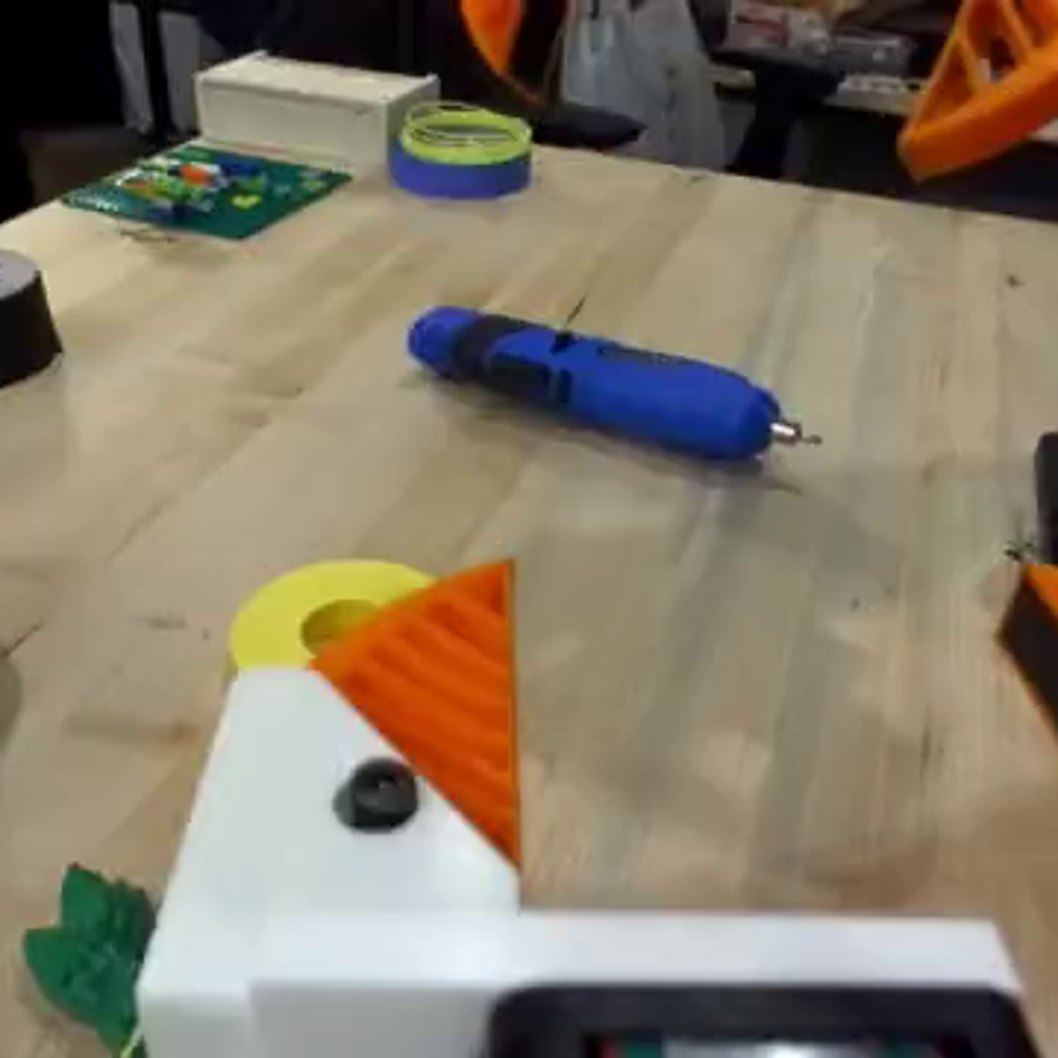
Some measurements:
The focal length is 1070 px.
| the blue pen-shaped screwdriver near (592, 383) camera distance | 54.3 centimeters |
| the blue pen-shaped screwdriver near (592, 383) measured length | 22.9 centimeters |
| required jaw opening for the blue pen-shaped screwdriver near (592, 383) | 4.6 centimeters |
